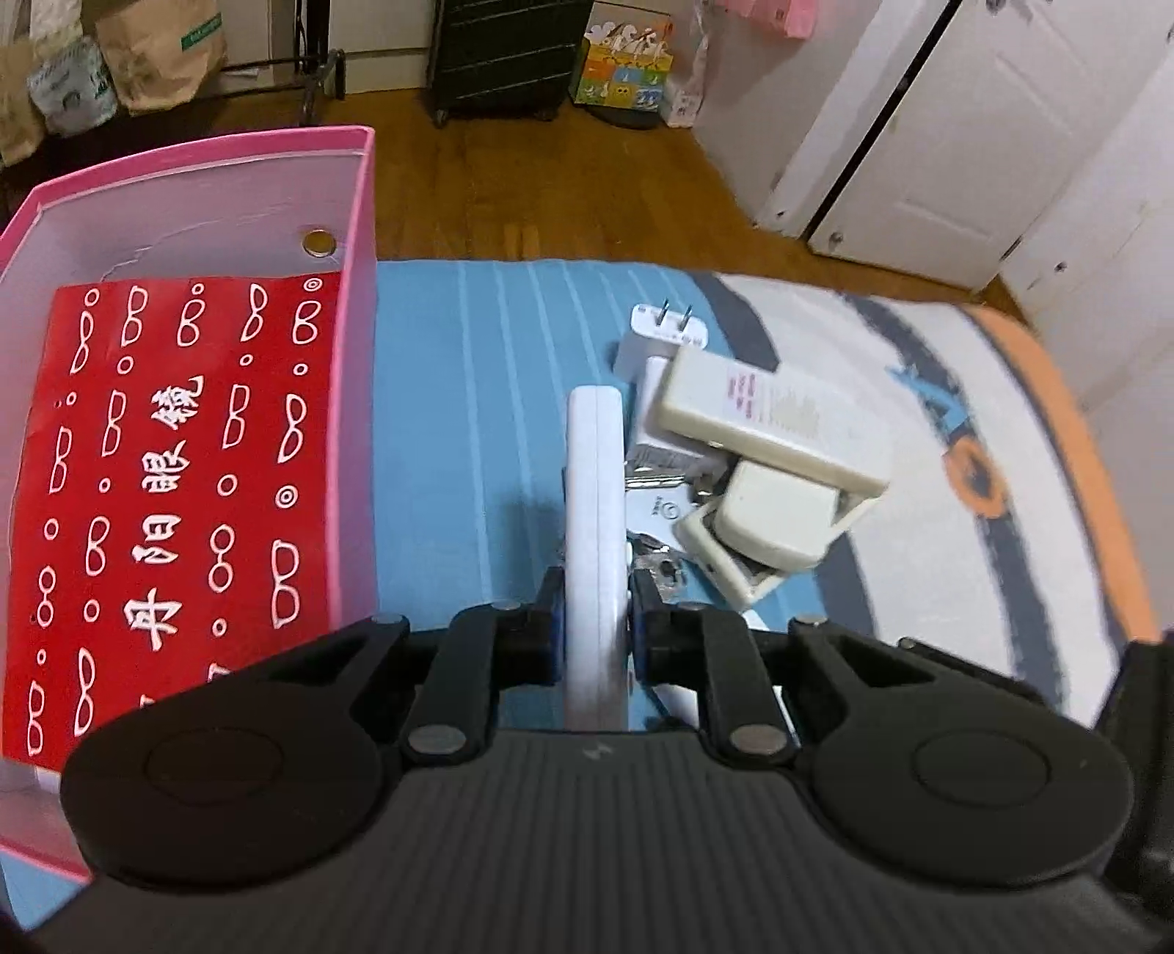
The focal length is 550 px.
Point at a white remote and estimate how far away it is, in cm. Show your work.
Position in the image: (596, 483)
Opposite edges: (564, 558), (628, 558)
Span in pixels = 628 - 564 = 64 px
Physical span: about 1.6 cm
Distance from the camera = focal length * physical span / span in pixels = 550 * 1.6 / 64 = 13.8 cm
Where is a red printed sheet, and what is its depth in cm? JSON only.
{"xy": [175, 500], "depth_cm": 18.9}
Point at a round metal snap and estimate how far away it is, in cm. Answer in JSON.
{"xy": [318, 241], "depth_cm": 25.6}
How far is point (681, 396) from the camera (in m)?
0.249
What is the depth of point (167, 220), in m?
0.205
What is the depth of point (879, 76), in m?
0.854
